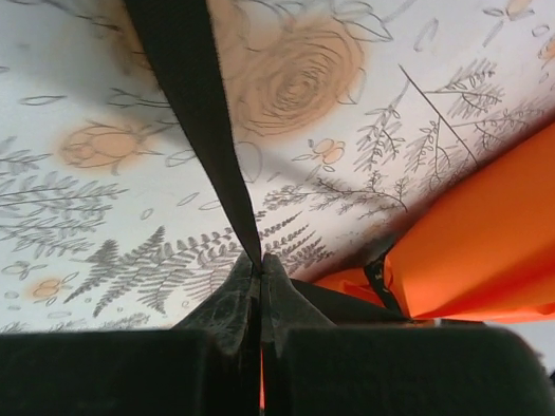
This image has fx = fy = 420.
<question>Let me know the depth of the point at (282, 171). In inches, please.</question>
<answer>~6.3 in</answer>
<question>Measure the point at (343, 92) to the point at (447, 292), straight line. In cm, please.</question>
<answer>~16.0 cm</answer>
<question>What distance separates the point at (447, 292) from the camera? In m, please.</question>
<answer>~0.244 m</answer>
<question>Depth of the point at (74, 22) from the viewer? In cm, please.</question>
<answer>~7.9 cm</answer>
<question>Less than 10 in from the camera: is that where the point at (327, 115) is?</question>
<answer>yes</answer>
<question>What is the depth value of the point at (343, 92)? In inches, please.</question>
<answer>~5.3 in</answer>
